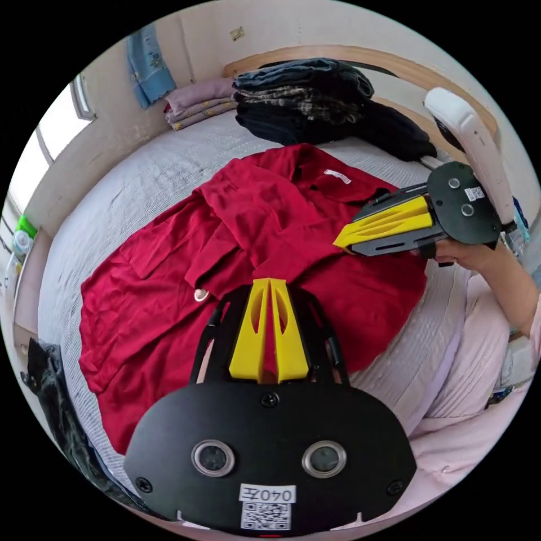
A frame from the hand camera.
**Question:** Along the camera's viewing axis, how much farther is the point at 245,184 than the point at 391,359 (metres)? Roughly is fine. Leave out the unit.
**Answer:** 0.15

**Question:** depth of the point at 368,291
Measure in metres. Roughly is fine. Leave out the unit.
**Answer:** 0.20

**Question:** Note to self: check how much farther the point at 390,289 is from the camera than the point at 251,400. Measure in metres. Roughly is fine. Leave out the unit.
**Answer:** 0.14

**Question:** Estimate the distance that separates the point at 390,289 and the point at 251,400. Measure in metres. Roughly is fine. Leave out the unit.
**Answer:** 0.23

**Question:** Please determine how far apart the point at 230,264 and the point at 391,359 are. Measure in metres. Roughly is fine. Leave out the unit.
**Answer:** 0.29

